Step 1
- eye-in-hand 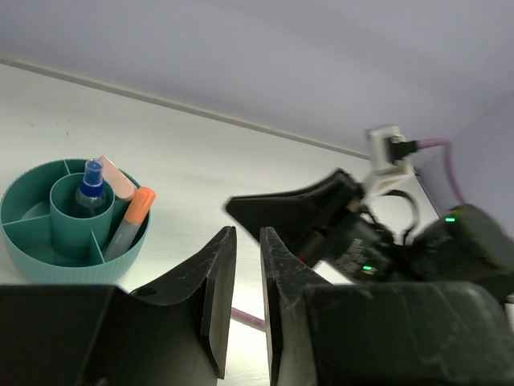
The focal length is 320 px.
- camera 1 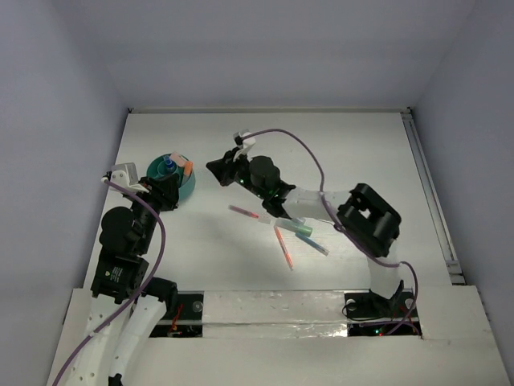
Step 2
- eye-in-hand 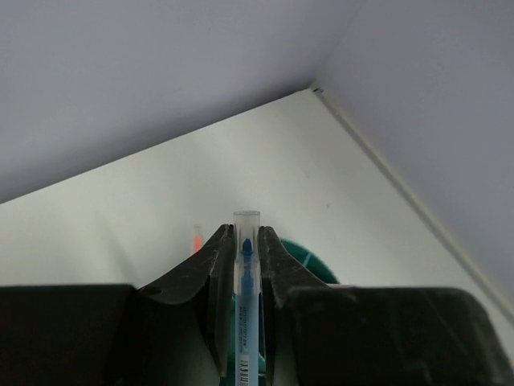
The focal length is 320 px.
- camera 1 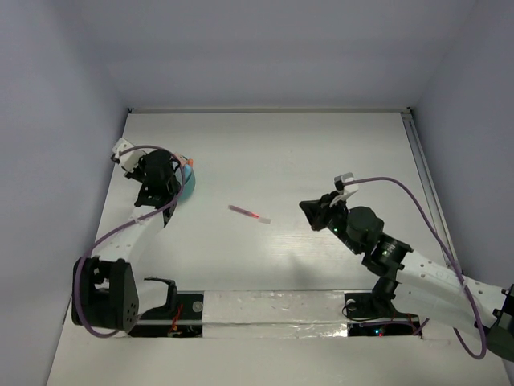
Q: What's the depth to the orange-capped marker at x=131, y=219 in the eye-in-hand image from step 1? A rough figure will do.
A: Around 36 centimetres.
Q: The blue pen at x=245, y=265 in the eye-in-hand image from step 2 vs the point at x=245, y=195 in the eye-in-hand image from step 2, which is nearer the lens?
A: The blue pen at x=245, y=265 in the eye-in-hand image from step 2 is closer.
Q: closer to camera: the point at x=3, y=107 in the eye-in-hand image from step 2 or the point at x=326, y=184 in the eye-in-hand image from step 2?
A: I'd say the point at x=3, y=107 in the eye-in-hand image from step 2.
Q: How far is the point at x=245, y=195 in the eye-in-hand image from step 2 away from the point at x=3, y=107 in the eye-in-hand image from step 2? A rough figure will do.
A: Best guess: 24 centimetres.
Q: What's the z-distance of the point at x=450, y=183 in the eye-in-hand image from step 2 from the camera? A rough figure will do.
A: That's 48 centimetres.
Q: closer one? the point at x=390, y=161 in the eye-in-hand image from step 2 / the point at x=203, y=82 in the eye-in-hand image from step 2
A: The point at x=203, y=82 in the eye-in-hand image from step 2 is closer.
